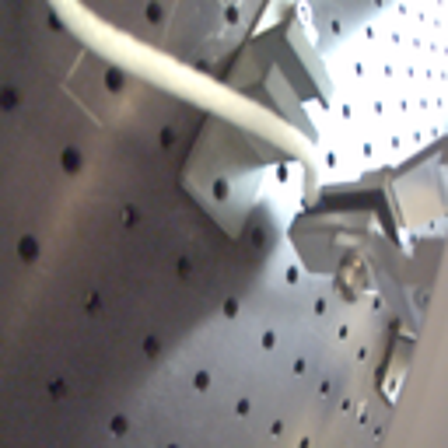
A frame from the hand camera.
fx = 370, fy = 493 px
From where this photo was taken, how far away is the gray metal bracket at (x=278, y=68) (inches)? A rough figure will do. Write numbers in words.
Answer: Four inches
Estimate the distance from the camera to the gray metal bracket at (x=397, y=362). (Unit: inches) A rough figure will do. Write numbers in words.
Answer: Nine inches
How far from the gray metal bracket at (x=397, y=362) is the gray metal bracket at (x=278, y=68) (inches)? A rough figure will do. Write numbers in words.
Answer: Seven inches
